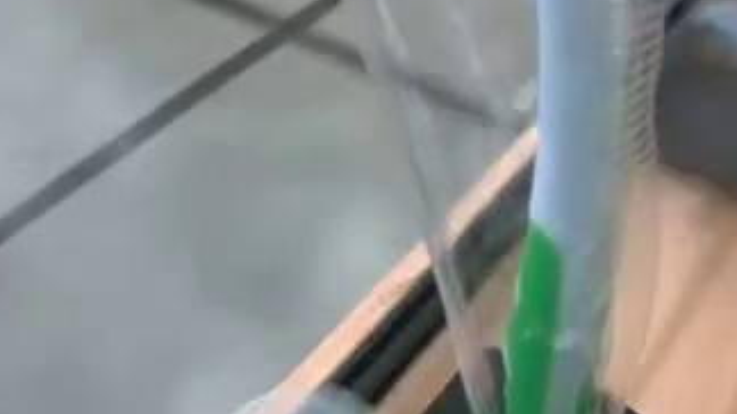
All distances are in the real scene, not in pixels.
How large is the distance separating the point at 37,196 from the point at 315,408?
173.4cm

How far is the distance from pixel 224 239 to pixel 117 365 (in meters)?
0.35

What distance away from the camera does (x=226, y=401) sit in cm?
134.8

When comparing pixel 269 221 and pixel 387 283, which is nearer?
pixel 387 283

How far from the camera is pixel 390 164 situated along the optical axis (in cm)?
175.0

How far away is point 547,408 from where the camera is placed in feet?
0.24

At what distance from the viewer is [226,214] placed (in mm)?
1695

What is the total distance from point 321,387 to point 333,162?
1.47 metres

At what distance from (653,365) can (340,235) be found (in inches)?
51.04

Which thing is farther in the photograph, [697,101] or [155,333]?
[155,333]

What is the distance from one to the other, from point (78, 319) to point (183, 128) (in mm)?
598

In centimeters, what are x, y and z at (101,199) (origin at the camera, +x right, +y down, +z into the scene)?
(-60.9, -1.4, 178.2)

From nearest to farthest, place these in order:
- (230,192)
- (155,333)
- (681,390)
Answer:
(681,390)
(155,333)
(230,192)

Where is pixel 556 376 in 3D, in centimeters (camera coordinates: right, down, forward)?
(1.9, 1.7, 7.3)

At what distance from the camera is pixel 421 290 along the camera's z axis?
0.35m

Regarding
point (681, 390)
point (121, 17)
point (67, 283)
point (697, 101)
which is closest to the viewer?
point (681, 390)

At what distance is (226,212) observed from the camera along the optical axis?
5.582 feet

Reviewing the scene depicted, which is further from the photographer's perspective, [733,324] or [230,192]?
[230,192]

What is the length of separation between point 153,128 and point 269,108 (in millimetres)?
293

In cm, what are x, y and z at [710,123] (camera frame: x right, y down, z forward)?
(19.1, -4.7, 39.8)

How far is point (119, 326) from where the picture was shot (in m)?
1.50

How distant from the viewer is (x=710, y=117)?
1.317 feet

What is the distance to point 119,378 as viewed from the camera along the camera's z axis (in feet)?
4.64
